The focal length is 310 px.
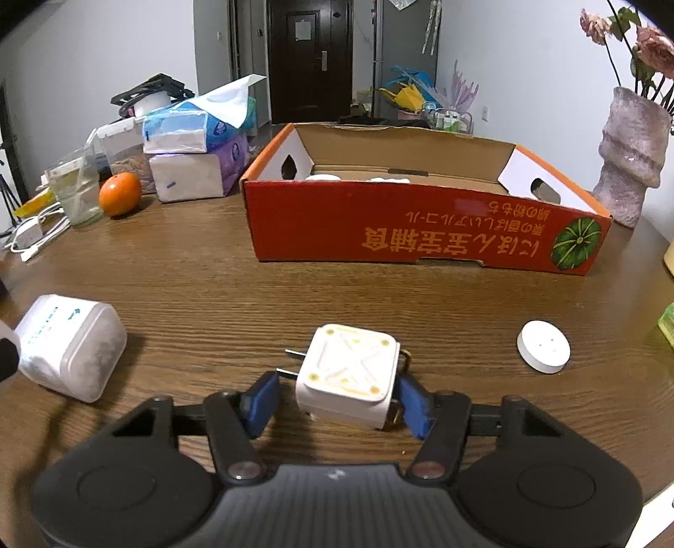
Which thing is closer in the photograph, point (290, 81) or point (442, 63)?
point (442, 63)

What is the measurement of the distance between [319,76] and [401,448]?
4688 mm

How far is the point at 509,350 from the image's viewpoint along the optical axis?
7.21 inches

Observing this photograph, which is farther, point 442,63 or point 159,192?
point 442,63

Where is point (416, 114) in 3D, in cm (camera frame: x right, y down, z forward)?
(60.0, -145.1, 203.1)

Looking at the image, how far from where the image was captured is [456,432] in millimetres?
71

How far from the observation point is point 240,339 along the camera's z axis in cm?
19.1

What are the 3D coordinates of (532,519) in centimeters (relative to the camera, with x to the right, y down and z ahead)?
(3.4, 3.7, 3.6)

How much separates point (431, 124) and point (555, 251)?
1.800 m

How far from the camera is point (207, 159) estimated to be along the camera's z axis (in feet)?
1.035

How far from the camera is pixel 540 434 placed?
0.069 m

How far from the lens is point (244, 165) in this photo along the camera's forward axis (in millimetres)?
412

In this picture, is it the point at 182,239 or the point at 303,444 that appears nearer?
the point at 303,444

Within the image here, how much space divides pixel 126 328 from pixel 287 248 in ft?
0.462

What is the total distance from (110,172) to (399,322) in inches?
19.39

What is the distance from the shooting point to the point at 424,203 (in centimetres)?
20.7

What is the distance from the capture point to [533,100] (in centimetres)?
90.9

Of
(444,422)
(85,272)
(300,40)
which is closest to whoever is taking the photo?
(444,422)

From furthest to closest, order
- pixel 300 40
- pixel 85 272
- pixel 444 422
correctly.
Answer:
1. pixel 300 40
2. pixel 85 272
3. pixel 444 422

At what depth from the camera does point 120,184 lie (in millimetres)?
314

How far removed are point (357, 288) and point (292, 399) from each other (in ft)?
0.319

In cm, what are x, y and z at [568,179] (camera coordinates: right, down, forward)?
(25.8, -14.0, 26.0)

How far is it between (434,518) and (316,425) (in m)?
0.115
